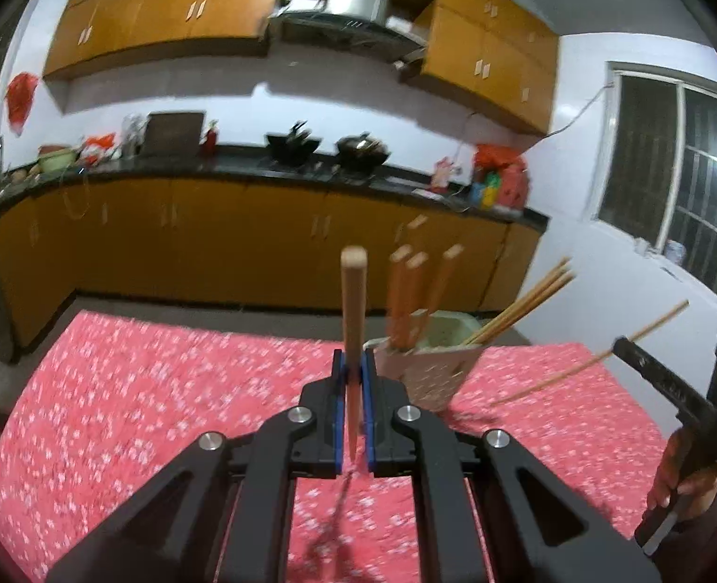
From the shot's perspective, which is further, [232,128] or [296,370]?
[232,128]

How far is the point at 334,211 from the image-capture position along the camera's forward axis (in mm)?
1353

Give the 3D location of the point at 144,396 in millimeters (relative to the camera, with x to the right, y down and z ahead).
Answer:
(-269, 135, 274)

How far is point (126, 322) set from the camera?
0.367 metres

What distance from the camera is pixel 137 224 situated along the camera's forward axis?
3.597ft

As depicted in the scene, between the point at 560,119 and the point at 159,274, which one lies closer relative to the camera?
the point at 159,274

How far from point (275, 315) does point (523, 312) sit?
4.791 ft

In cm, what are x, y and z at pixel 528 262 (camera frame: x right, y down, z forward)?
(124.4, -20.7, 184.7)

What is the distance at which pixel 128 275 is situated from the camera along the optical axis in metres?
1.206

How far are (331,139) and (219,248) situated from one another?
995 mm

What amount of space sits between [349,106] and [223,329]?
1548mm

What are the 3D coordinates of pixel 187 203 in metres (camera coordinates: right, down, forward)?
(-0.799, -0.409, 1.139)

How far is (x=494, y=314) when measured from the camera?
6.728ft

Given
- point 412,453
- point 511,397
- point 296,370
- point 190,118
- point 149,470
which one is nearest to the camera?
point 412,453

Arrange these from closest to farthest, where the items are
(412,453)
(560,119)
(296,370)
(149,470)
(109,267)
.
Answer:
1. (412,453)
2. (149,470)
3. (296,370)
4. (109,267)
5. (560,119)

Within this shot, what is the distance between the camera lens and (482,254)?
67.02 inches

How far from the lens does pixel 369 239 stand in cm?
147.3

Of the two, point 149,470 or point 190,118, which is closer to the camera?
point 149,470

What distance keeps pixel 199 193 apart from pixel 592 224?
2251mm

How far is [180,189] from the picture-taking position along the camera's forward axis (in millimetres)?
1095

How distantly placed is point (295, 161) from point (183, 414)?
1396mm

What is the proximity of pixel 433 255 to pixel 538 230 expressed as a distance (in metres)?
0.879

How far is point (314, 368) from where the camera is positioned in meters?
0.411
